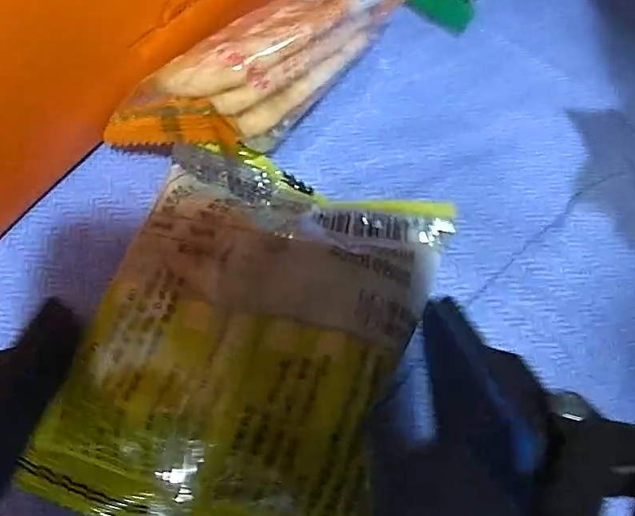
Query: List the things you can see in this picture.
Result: There are two plastic snack packets, a flat orange surface, a bit of something green and a blue cloth, with dark gripper fingers at the edges.
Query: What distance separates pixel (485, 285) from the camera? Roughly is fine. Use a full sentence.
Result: The camera is separated from pixel (485, 285) by 14cm.
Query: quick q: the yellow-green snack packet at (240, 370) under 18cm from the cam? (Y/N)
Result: Y.
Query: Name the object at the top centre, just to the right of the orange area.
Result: It is a clear plastic packet with an orange end, holding pale stick-shaped pieces that look like snacks.
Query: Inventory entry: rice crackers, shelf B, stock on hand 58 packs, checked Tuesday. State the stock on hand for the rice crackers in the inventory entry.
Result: The stock on hand is 58 packs.
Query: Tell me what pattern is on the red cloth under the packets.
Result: The cloth is blue, with a woven zigzag texture.
